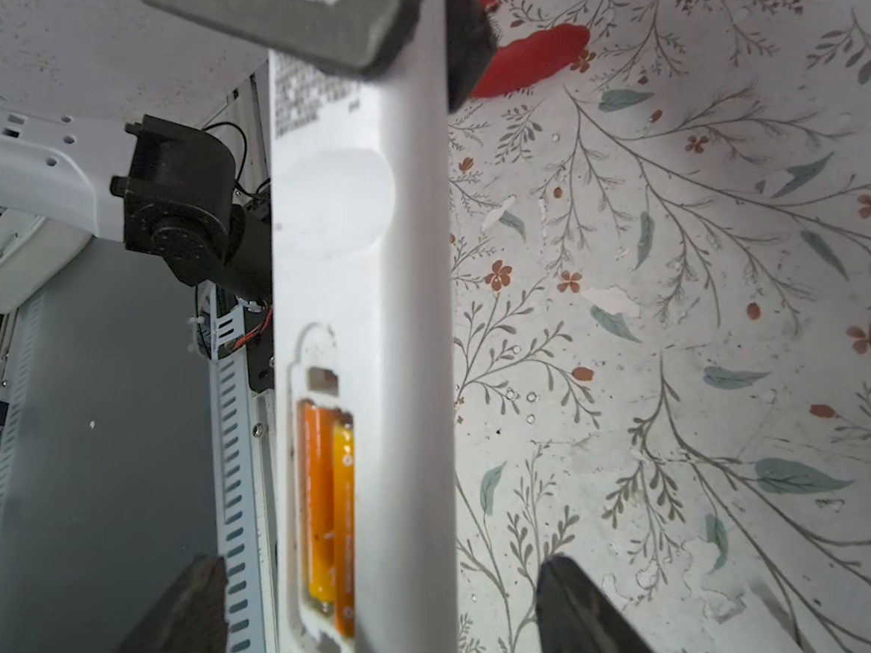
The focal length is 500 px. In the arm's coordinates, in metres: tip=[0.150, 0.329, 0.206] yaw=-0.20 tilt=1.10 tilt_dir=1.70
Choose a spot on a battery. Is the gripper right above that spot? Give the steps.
Battery: pixel (346, 421)
Spot straight below the gripper: (393, 584)
Offset right in the image: about -0.004 m
Offset up in the image: about 0.028 m
Image right, in the arm's axes = (cos(yaw), sin(yaw)) = (cos(-0.20), sin(-0.20)) = (0.980, -0.199)
Image up, in the arm's axes = (-sin(yaw), cos(yaw)) = (0.199, 0.980)
Move = offset right * image right + offset up * image up = -0.004 * (0.980, -0.199) + 0.028 * (0.199, 0.980) = (0.002, 0.028) m
Target = tip + move = (0.150, 0.329) + (0.002, 0.028) = (0.152, 0.357) m
Length of the move = sqrt(0.002^2 + 0.028^2) = 0.028 m
Lined up (within 0.02 m)? 0.028 >= 0.02, so no
